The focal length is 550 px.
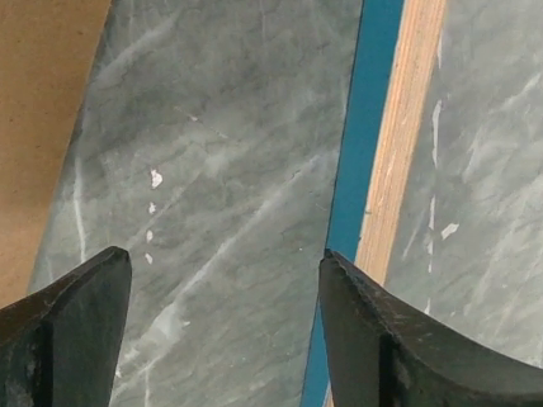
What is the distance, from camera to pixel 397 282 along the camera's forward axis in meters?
0.24

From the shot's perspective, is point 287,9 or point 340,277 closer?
point 340,277

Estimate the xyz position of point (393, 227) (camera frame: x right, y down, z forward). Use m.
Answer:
(0.048, 0.009, 0.218)

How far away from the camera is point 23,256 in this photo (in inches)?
6.25

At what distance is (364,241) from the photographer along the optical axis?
216 mm

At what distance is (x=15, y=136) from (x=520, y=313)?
0.26 meters

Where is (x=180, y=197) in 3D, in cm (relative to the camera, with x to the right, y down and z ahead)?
(-2.9, -0.2, 17.4)

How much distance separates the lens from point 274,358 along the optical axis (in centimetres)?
23.4

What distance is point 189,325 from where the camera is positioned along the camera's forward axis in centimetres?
20.5

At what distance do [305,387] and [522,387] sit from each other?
201mm

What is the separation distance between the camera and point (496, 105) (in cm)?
20.5

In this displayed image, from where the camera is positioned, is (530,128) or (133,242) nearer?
(133,242)

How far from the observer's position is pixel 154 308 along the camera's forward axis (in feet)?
0.64

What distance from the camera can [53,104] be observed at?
0.14 meters

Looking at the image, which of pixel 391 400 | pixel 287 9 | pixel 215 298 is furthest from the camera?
pixel 215 298

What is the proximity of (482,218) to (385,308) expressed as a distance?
15.3 cm

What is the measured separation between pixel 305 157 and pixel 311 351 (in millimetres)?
98

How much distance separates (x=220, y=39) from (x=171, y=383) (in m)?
0.14

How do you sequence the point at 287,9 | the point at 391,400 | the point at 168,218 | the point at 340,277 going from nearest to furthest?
the point at 391,400, the point at 340,277, the point at 287,9, the point at 168,218

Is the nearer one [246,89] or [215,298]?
[246,89]

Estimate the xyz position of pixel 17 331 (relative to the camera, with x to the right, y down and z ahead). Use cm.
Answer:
(-4.0, 2.0, 8.5)

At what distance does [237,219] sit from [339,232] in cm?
4.3

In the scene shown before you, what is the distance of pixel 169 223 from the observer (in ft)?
0.58
